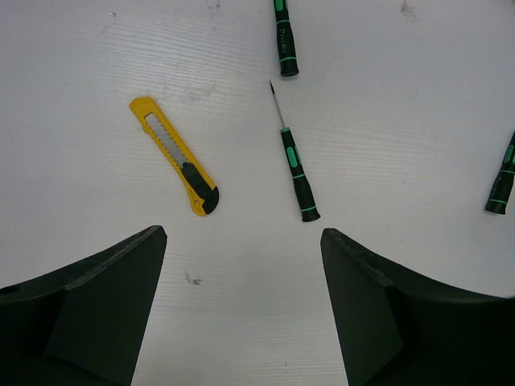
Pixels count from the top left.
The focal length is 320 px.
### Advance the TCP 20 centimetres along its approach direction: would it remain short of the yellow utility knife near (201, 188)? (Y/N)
N

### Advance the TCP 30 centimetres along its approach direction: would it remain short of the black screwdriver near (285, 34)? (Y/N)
N

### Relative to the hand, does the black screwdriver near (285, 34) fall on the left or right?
My answer: right.

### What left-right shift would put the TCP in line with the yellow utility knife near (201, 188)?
Something like 5 centimetres left.

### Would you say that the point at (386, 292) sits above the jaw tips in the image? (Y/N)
N.

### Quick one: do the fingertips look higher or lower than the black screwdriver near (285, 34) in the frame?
In the frame, the fingertips appear lower than the black screwdriver near (285, 34).

